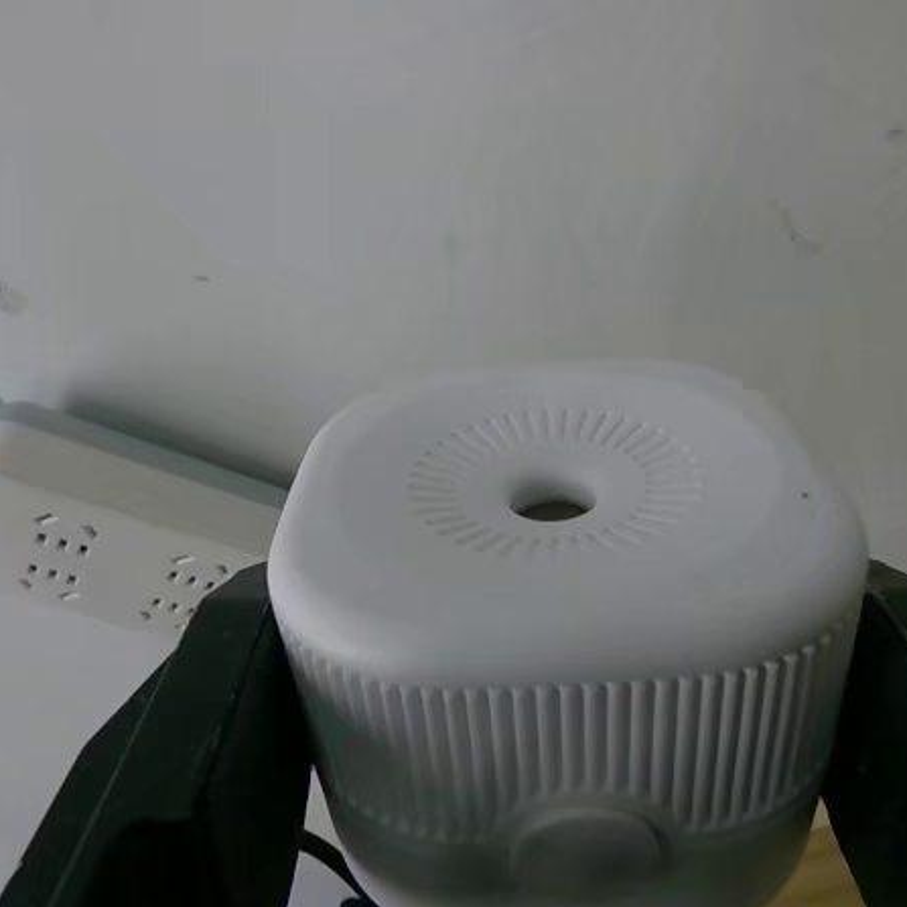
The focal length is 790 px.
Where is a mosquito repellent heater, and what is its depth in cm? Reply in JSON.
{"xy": [561, 548], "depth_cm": 7.2}
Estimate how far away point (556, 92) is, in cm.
18.3
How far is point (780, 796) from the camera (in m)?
0.073
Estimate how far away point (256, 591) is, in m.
0.082
